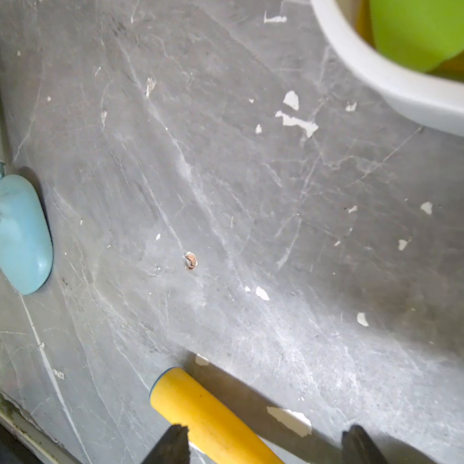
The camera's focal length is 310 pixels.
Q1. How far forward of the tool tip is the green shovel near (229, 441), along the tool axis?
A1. Around 4.3 cm.

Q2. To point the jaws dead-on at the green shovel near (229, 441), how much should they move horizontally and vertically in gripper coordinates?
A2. Left 1.6 cm, down 6.0 cm.

